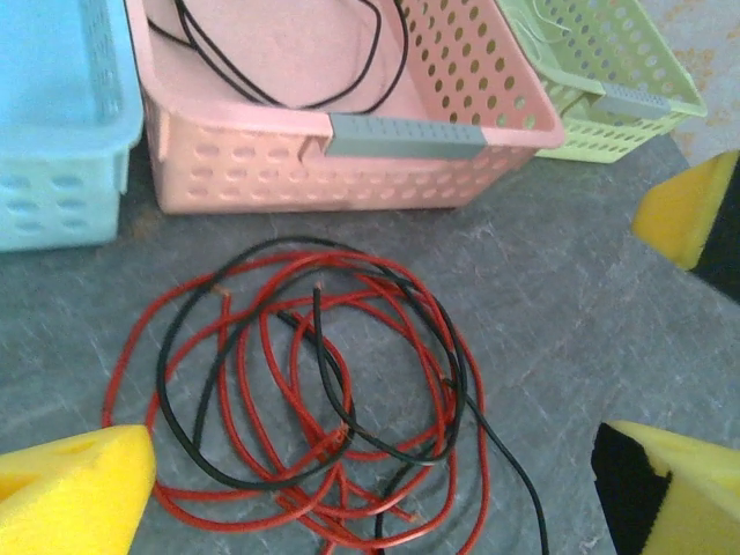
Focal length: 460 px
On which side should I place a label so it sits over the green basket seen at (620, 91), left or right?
right

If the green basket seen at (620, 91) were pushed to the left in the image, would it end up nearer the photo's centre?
yes

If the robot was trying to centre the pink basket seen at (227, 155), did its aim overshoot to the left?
no

